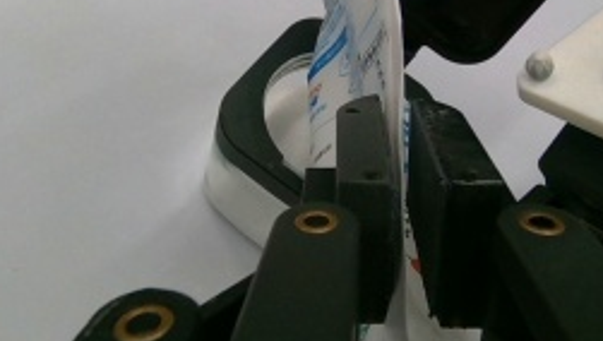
What's the camera's distance to the black-rimmed white container @ <255, 128>? Measure in millimetres. Reply in plain English.
The black-rimmed white container @ <255, 128> sits 188 mm from the camera.
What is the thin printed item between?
It is between the two black jaws of the gripper.
What distance is the spot at pixel <18, 34> from the camera at? Measure in millimetres. Reply in plain English.
Measured from the camera, the spot at pixel <18, 34> is 268 mm away.
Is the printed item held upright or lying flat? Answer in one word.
Upright
Which is at a greater distance from the camera, the spot at pixel <277, 109> or the spot at pixel <58, 291>? Reply in plain English.
Of the pair the spot at pixel <277, 109> and the spot at pixel <58, 291>, the one farther out is the spot at pixel <58, 291>.
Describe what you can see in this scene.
A black gripper with brass-coloured rings at its joints is holding a thin white item with blue printing. Behind it, a white object with a thick black rim and a round opening rests on a plain pale surface. Part of a white plate with a shiny metal fastener shows at the right edge.
